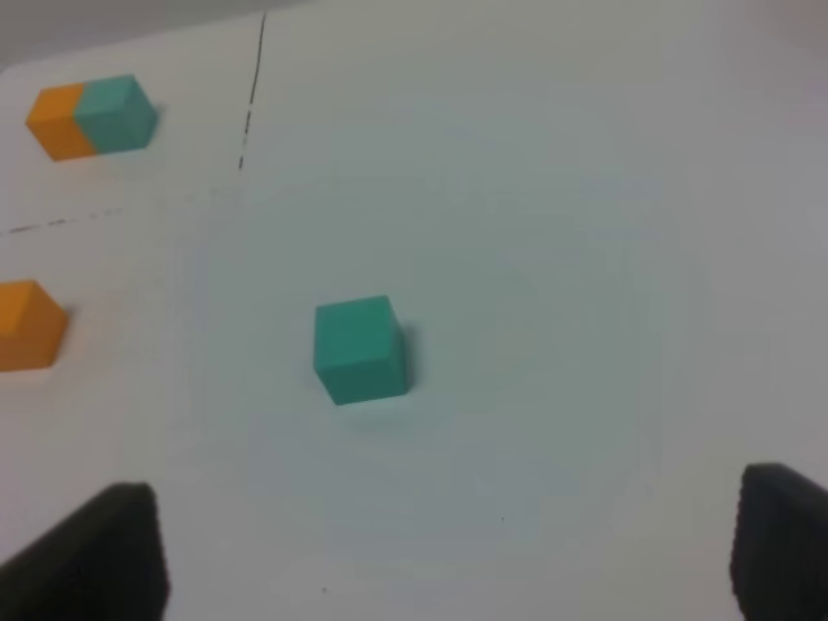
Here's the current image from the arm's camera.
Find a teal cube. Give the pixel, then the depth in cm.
[360, 349], 40.0 cm
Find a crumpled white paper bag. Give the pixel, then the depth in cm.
I don't see a crumpled white paper bag.
